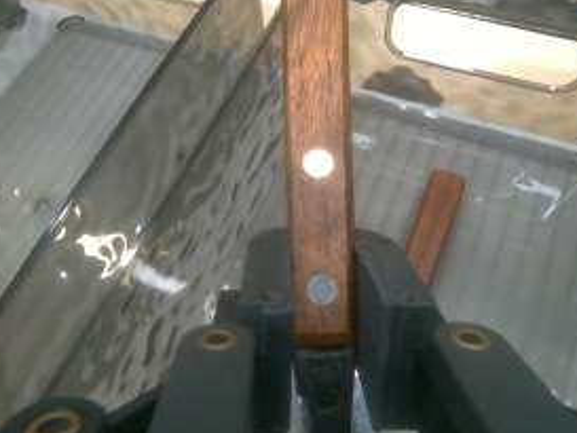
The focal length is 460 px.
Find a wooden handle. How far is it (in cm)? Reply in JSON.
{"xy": [320, 199], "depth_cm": 8.4}
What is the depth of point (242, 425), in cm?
5.2
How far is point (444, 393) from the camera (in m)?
0.06
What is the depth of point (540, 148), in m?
0.23
